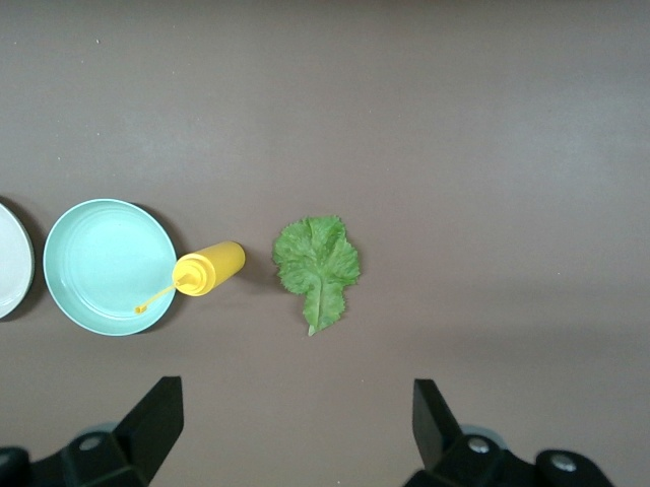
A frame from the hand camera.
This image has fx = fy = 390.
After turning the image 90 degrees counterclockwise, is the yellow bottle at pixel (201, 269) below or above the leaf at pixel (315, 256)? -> Below.
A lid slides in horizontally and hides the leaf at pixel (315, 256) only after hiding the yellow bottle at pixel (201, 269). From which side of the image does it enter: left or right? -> Left.
